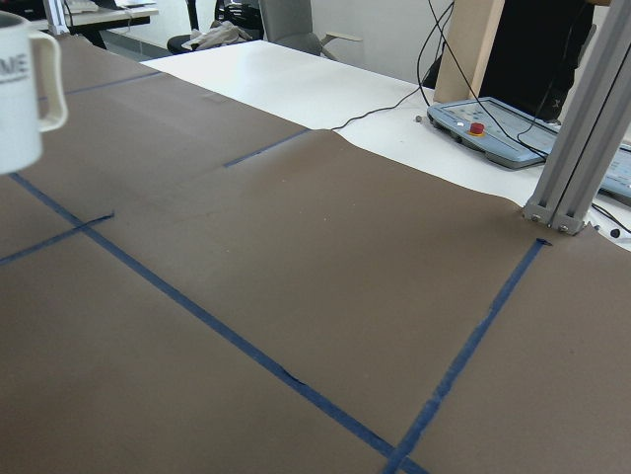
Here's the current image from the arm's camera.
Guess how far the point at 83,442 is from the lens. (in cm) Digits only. 30.8
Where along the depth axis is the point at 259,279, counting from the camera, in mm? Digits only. 454
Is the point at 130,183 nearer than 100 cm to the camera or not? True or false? true
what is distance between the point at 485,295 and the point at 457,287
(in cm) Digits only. 2.7
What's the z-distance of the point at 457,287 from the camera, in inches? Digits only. 18.3
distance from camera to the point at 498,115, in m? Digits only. 1.086
